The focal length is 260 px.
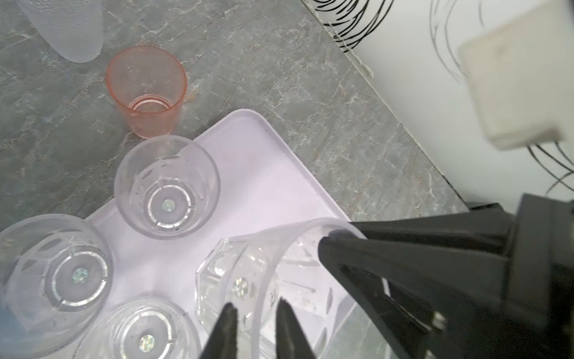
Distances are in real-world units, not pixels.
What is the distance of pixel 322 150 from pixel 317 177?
0.138 ft

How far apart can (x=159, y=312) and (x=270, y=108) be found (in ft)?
0.901

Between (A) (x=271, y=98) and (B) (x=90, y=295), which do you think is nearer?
(B) (x=90, y=295)

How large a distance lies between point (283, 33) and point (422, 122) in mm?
302

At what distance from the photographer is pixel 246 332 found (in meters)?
0.095

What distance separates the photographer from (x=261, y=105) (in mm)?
379

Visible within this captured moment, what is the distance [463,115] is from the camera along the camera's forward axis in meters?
0.471

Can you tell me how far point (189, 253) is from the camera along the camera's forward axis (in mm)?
287

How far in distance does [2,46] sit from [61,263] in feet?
0.802

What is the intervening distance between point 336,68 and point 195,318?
40.8 cm

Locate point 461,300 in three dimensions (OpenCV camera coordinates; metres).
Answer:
(0.055, 0.036, 0.094)

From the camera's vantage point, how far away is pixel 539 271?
3.72 inches

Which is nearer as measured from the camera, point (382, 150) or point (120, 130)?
point (120, 130)

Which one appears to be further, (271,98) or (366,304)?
(271,98)

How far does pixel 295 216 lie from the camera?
0.351 metres

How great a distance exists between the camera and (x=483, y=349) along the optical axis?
0.094m

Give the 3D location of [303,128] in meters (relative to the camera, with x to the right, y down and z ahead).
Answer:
(0.023, -0.071, 0.397)

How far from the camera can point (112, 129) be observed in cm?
28.7

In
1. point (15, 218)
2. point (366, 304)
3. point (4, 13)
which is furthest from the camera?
point (4, 13)

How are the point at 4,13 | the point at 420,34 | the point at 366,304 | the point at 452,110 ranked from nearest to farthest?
the point at 366,304 < the point at 4,13 < the point at 420,34 < the point at 452,110

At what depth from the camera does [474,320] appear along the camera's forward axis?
93 millimetres

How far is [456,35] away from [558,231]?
1.334ft

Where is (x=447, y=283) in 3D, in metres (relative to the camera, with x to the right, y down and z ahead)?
(0.053, 0.032, 0.097)
